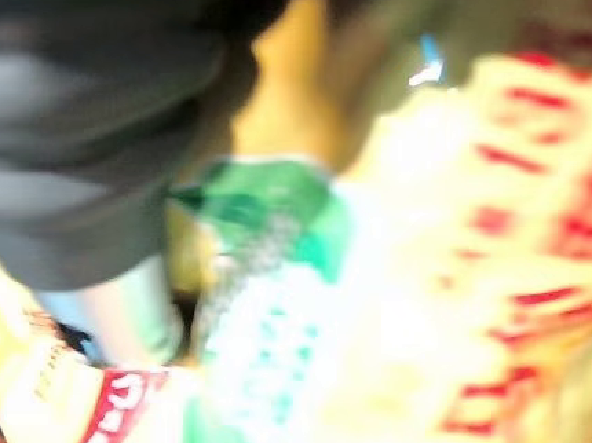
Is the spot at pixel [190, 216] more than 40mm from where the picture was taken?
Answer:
yes
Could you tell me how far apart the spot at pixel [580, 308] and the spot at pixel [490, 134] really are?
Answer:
Straight line: 33mm.
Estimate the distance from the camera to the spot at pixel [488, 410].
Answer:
72mm or so.
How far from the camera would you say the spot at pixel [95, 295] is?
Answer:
That's 76mm.
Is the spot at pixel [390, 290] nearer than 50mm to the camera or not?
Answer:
no
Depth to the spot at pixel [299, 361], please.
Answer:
Approximately 75mm.
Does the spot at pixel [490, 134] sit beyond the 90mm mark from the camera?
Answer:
no
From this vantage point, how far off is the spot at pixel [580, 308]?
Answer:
Looks like 74mm.
